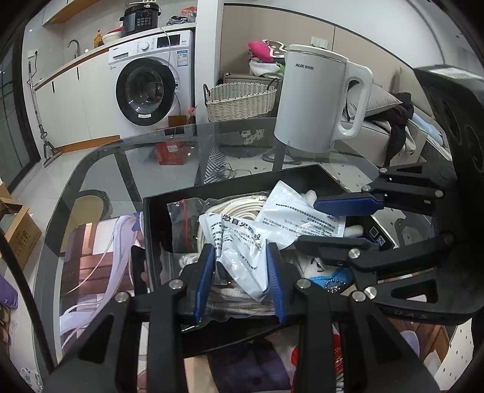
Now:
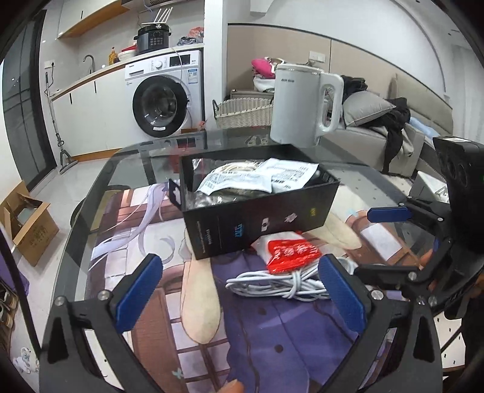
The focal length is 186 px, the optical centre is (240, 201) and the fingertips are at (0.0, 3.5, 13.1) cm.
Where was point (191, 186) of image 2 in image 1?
[170, 239]
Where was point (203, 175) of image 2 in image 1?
[187, 222]
